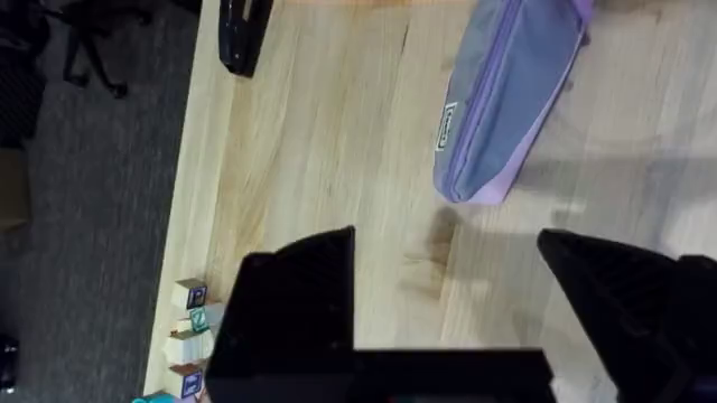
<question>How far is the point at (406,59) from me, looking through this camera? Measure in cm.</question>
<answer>It's roughly 41.6 cm from the lens.</answer>
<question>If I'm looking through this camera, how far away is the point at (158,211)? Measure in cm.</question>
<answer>It's 194.0 cm away.</answer>
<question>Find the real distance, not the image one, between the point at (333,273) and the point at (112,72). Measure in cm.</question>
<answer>About 246.8 cm, straight-line.</answer>
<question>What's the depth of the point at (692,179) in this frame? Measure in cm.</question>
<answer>It's roughly 30.5 cm from the lens.</answer>
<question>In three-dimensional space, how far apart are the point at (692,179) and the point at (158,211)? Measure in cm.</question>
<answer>That's roughly 202.2 cm.</answer>
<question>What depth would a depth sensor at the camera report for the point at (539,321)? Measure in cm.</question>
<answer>Looks like 35.4 cm.</answer>
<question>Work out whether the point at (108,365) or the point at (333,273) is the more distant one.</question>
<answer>The farther one is the point at (108,365).</answer>
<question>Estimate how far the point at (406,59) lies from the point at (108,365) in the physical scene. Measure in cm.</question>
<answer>They're about 237.8 cm apart.</answer>
